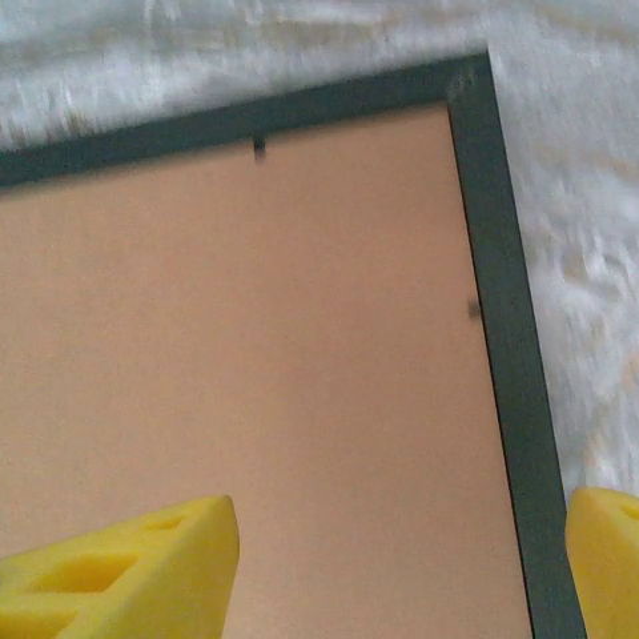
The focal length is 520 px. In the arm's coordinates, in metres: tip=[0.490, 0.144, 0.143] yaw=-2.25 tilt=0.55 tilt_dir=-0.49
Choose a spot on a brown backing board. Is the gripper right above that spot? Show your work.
Brown backing board: at (234, 334)
Spot straight below the gripper: (431, 439)
Gap right in the image ≈ -0.079 m
Gap up in the image ≈ 0.043 m
Image right, in the arm's axes = (cos(yaw), sin(yaw)) = (cos(-2.25), sin(-2.25)) = (-0.628, -0.778)
Image up, in the arm's axes = (-sin(yaw), cos(yaw)) = (0.778, -0.628)
Move = gap right * image right + gap up * image up = -0.079 * (-0.628, -0.778) + 0.043 * (0.778, -0.628) = (0.083, 0.034) m
Target = tip + move = (0.490, 0.144) + (0.083, 0.034) = (0.573, 0.178) m
Distance to move = sqrt(0.083^2 + 0.034^2) = 0.090 m
Lined up (within 0.02 m)? 0.090 >= 0.02, so no
